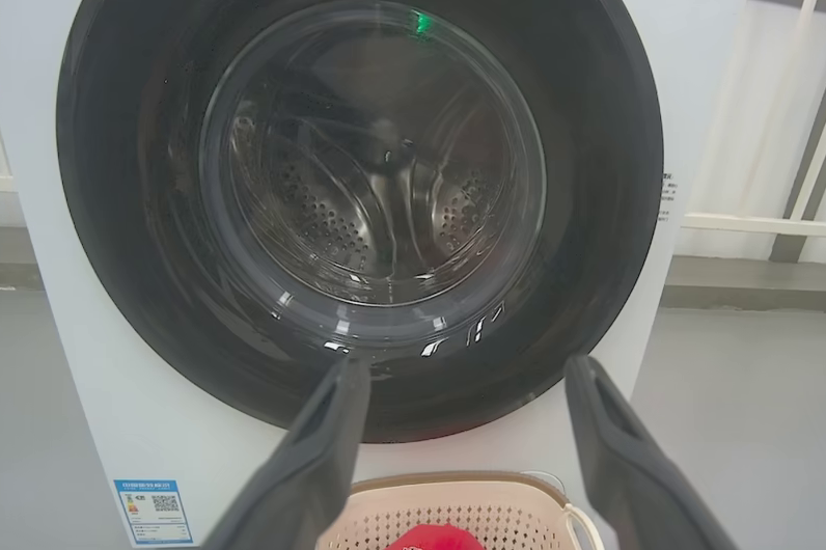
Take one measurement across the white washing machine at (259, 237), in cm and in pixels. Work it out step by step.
Physical size ≈ 57.8 cm
Endpoints: (32, 237), (672, 237)
Apparent size = 672 - 32 = 640 px
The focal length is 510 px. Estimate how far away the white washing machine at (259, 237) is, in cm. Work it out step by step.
Distance from the camera = focal length × physical size / apparent size = 510 × 57.8 / 640 = 46.1 cm
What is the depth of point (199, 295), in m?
0.445
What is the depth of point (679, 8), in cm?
41.4
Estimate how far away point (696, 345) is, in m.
1.236
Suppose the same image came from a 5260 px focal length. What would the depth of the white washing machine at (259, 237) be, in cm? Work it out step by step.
Distance from the camera = focal length × physical size / apparent size = 5260 × 57.8 / 640 = 475.0 cm
